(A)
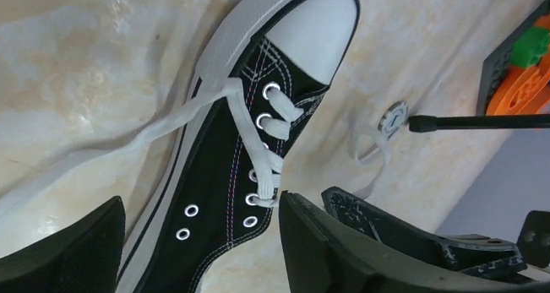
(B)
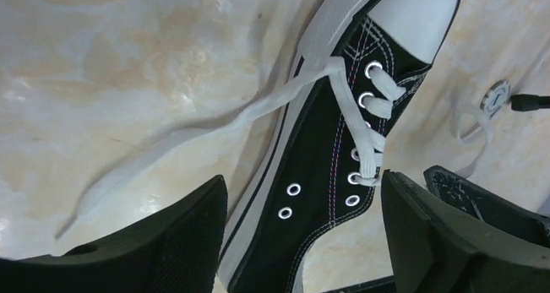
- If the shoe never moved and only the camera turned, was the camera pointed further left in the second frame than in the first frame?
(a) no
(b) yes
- b
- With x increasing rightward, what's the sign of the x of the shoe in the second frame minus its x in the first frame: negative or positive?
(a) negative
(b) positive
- b
